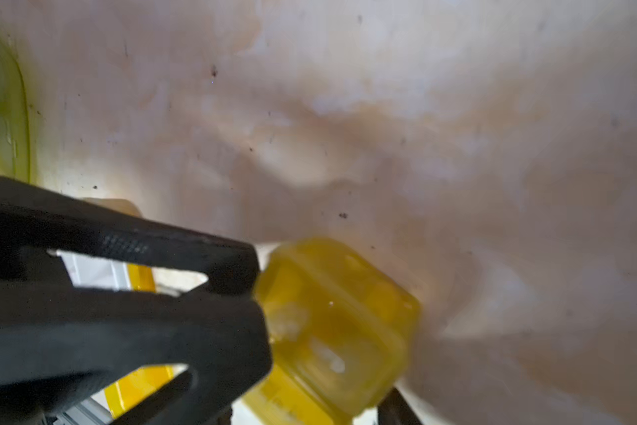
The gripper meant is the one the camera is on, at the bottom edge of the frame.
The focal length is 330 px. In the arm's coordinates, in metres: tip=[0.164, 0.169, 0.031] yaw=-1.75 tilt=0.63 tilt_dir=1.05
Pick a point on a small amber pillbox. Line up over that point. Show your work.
Small amber pillbox: at (330, 332)
Where the gripper would land: (302, 417)
Gap right in the image ≈ 0.006 m
Gap up in the image ≈ 0.027 m
Image right, in the arm's axes = (cos(yaw), sin(yaw)) = (cos(-1.75), sin(-1.75)) = (-0.178, -0.984)
Image up, in the arm's axes = (-sin(yaw), cos(yaw)) = (0.984, -0.178)
Move = gap right × image right + gap up × image up = 0.006 × (-0.178, -0.984) + 0.027 × (0.984, -0.178) = (0.025, -0.011) m
Goal = tip + move = (0.164, 0.169) + (0.025, -0.011) = (0.189, 0.158) m
Distance to move = √(0.025² + (-0.011)²) = 0.027 m
Lined up before moving (within 0.02 m)? 0.027 ≥ 0.02, so no
